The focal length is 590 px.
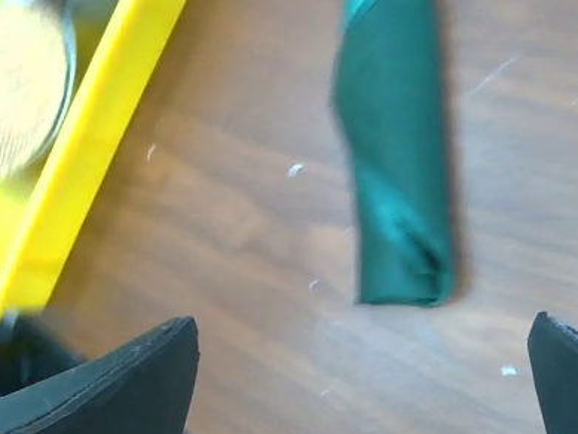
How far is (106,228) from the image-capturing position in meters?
0.549

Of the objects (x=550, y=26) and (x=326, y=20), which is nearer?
(x=550, y=26)

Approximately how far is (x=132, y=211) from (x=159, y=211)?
0.031 metres

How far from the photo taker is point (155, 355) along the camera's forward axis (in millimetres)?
124

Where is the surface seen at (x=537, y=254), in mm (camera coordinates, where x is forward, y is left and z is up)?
(343, -152, -23)

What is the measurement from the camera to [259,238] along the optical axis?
458 millimetres

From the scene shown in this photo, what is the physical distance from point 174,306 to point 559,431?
0.405 m

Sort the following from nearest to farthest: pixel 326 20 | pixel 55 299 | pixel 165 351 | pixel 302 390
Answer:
pixel 165 351
pixel 302 390
pixel 326 20
pixel 55 299

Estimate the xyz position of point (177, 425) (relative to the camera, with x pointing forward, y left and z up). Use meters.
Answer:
(0.136, 0.026, -0.048)

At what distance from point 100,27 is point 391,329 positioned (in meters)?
0.376

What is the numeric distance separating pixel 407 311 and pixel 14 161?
0.383 metres

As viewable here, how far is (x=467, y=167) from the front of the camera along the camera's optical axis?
376 mm

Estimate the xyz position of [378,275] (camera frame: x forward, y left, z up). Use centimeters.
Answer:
(37.5, -5.8, -3.8)

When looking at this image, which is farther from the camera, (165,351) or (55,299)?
(55,299)

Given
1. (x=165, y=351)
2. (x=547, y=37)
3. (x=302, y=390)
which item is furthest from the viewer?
(x=302, y=390)

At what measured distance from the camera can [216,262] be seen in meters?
0.476

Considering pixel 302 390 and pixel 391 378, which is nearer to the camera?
pixel 391 378

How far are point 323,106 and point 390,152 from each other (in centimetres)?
9.0

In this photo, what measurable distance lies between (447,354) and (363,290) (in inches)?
2.74

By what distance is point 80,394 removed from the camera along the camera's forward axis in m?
0.097

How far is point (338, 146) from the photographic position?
1.417 feet

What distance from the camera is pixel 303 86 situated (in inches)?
17.95

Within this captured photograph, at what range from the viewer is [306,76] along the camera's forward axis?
17.97 inches
